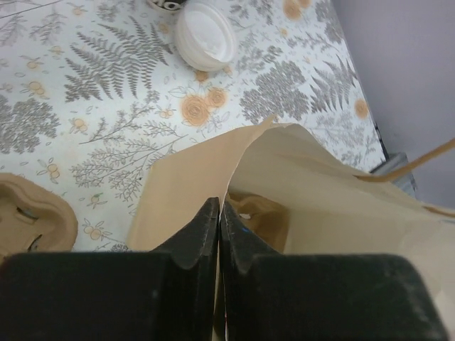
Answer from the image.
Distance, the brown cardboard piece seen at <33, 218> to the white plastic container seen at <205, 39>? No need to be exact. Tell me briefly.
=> That's roughly 12 inches.
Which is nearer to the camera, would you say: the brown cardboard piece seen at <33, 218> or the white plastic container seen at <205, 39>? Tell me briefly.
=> Going with the brown cardboard piece.
